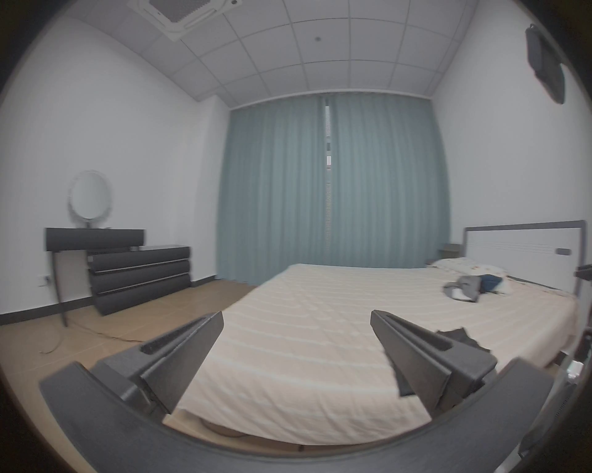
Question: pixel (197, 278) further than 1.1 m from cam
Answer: Yes

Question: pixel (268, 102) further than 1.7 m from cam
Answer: Yes

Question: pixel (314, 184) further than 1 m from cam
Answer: Yes

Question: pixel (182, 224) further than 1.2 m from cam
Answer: Yes

